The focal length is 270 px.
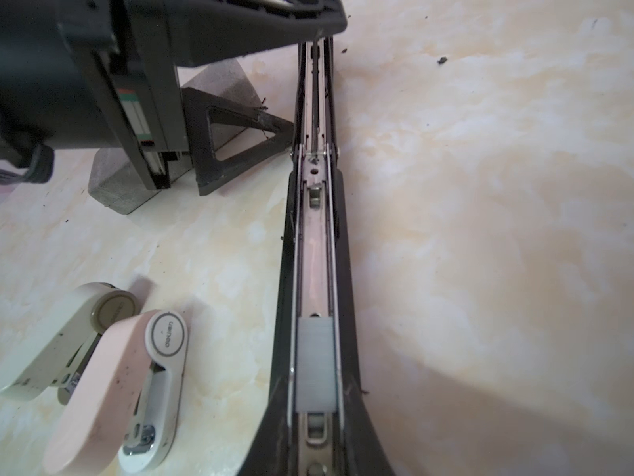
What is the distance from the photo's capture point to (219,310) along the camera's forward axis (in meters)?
0.152

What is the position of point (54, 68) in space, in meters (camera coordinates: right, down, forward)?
(-0.095, -0.057, 0.095)

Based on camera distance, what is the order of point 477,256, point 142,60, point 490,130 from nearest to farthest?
1. point 142,60
2. point 477,256
3. point 490,130

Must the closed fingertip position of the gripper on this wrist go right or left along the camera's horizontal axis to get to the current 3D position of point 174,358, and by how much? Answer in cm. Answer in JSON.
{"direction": "left", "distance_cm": 7.2}

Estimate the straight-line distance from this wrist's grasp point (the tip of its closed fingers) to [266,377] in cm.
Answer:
3.7

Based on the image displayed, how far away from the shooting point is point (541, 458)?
8.1cm

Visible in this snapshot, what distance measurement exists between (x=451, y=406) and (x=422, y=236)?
6.5 cm

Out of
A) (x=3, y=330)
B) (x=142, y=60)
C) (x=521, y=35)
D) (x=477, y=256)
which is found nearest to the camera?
(x=142, y=60)

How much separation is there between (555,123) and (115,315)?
0.854ft

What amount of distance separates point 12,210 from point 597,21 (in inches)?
25.00

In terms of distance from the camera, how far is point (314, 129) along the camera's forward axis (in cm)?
14.1

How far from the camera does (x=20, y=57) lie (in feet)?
0.297

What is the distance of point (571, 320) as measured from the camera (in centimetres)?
9.3

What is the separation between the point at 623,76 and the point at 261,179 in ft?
0.650

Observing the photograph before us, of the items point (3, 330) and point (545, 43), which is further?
point (3, 330)

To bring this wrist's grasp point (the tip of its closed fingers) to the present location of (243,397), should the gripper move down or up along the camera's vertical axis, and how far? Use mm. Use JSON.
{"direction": "down", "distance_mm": 19}

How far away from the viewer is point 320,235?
11.1cm

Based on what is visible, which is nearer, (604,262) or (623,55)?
(604,262)

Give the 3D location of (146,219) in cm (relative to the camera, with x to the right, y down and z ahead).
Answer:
(-14.8, -1.5, 22.8)

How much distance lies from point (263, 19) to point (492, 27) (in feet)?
0.551

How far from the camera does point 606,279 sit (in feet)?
0.312

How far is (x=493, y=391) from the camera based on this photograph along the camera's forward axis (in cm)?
9.2

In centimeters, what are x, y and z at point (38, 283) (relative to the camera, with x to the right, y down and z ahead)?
(-26.4, 4.0, 24.8)

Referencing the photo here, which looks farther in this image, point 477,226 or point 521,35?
point 521,35

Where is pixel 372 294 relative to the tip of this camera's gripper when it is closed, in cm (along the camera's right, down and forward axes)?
(2.8, -2.6, 2.9)

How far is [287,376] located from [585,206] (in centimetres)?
13.0

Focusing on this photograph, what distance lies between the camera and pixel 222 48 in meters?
0.092
